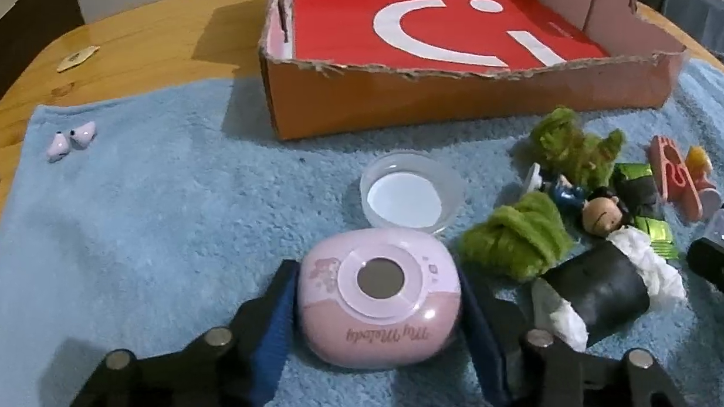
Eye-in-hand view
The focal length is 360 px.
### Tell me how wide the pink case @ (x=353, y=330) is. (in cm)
The pink case @ (x=353, y=330): about 4.8 cm.

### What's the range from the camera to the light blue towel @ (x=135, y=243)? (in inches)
It's roughly 5.0 in from the lens.

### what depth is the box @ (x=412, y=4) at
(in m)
Around 0.293 m.

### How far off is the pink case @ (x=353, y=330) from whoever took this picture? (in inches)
It's about 3.7 in away.

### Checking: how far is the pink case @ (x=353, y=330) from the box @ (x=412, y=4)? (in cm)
Roughly 28.1 cm in a straight line.

